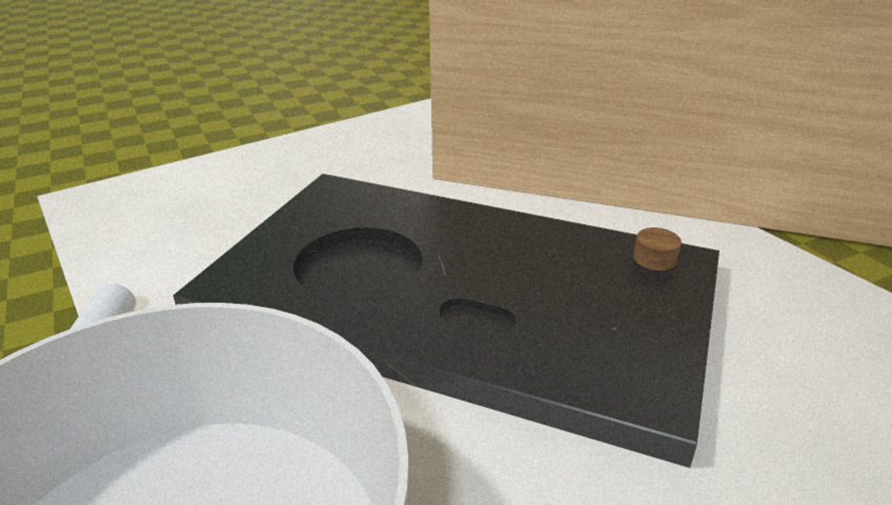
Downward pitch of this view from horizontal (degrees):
34 deg
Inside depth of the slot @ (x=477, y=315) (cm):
0.3 cm
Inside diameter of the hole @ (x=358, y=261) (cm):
5.0 cm
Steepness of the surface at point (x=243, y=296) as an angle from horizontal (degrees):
0 deg
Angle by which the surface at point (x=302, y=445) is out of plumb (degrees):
90 deg
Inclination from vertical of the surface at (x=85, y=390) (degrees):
7 deg
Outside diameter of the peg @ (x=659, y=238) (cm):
1.6 cm
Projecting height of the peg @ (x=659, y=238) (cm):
0.9 cm
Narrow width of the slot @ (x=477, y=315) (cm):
1.4 cm
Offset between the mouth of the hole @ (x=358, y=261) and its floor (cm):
0.6 cm
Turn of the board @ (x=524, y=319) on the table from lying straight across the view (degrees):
22 deg
